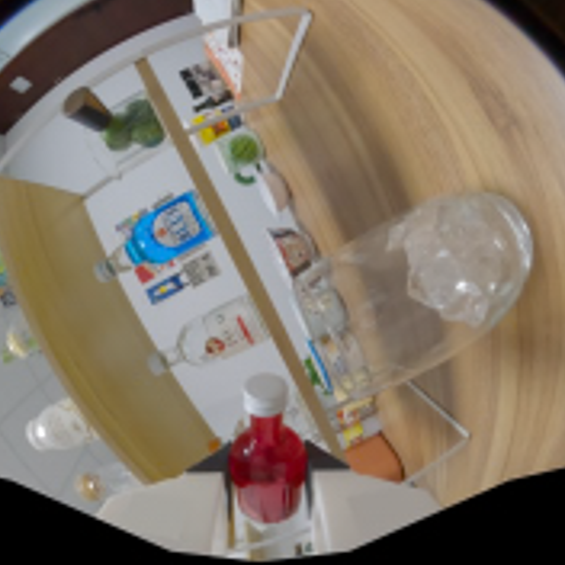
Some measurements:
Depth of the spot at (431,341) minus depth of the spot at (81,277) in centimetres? -14.9
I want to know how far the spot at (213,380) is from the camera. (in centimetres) 207.2
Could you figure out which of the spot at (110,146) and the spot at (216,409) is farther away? spot at (216,409)
